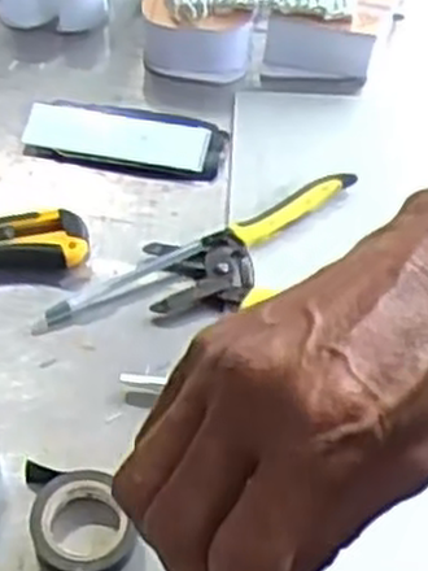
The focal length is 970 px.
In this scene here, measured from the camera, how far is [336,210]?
70.1cm

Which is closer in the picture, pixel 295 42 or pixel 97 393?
pixel 97 393

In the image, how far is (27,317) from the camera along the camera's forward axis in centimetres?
64.0

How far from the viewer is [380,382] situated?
271 millimetres

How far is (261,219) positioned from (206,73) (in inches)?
6.35

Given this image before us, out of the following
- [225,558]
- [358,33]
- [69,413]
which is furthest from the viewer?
[358,33]

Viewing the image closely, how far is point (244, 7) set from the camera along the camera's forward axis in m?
0.750

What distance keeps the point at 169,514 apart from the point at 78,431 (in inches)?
12.83

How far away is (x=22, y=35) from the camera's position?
794 millimetres

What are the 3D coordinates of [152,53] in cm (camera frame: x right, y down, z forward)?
(-4.9, -18.2, 77.7)

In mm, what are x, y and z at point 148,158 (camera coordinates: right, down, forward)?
(-49, -93, 721)

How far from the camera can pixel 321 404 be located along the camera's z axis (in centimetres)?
26.2

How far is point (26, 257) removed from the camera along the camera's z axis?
0.653m

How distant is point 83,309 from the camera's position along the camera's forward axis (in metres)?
0.640

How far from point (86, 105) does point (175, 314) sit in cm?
19.8

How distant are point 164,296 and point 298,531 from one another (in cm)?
38.8

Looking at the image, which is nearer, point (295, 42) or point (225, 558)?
point (225, 558)

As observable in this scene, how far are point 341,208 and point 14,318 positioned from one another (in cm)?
24.3

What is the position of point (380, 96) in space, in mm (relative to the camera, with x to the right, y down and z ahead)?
(130, -147, 786)

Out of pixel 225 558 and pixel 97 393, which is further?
pixel 97 393

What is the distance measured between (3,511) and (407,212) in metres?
0.334

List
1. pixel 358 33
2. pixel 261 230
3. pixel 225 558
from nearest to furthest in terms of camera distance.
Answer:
1. pixel 225 558
2. pixel 261 230
3. pixel 358 33

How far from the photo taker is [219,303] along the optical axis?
644 mm
